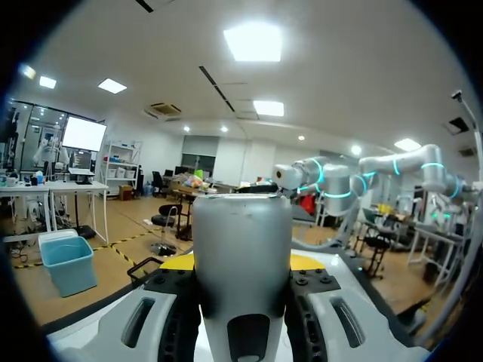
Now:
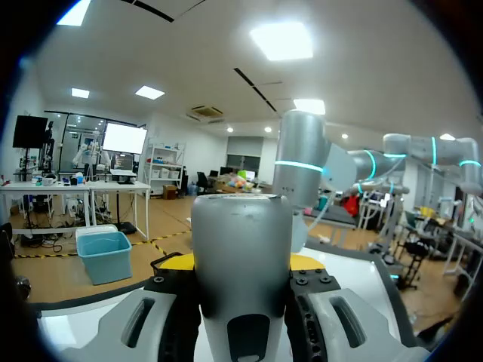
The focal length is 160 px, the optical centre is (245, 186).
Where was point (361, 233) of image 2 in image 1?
[319, 229]
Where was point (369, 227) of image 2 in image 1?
[326, 224]
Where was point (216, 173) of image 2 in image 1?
[171, 172]
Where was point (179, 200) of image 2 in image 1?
[135, 201]
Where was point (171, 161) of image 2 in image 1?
[127, 159]
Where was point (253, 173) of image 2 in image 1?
[207, 172]
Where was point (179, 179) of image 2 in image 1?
[134, 179]
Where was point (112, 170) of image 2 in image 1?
[70, 169]
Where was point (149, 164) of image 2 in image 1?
[106, 163]
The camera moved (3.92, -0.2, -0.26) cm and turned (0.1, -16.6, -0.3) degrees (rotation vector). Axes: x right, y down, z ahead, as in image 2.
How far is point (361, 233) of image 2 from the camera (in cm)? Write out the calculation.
Same point in image 1: (319, 229)
Lens distortion: too large to triangulate
Depth ≈ 308.2 cm
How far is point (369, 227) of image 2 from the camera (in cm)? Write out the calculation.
Same point in image 1: (326, 224)
Lens distortion: too large to triangulate
Depth ≈ 347.6 cm
